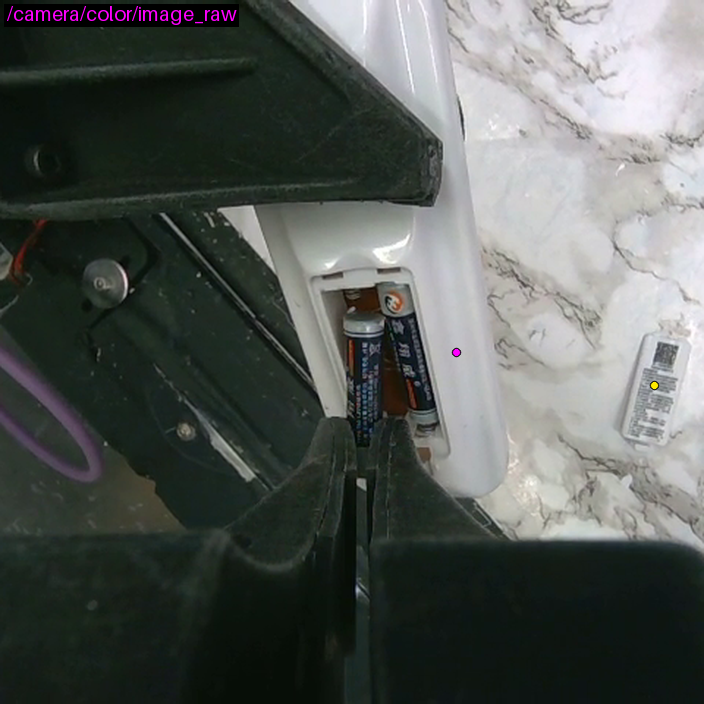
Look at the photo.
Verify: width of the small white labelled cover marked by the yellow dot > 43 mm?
no

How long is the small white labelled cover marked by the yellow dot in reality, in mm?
62

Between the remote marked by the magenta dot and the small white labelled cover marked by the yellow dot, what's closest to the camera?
remote

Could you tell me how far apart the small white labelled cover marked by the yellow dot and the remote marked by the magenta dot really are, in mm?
204

